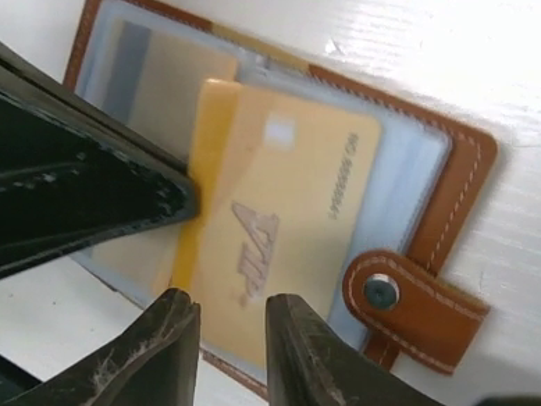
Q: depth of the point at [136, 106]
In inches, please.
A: 8.5 in
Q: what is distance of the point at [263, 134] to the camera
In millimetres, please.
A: 179 mm
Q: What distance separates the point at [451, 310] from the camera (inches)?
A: 6.3 in
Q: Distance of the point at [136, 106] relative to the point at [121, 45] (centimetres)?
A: 2.6 cm
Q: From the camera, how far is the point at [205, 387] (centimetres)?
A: 21.0 cm
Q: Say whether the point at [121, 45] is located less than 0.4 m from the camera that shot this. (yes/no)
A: yes
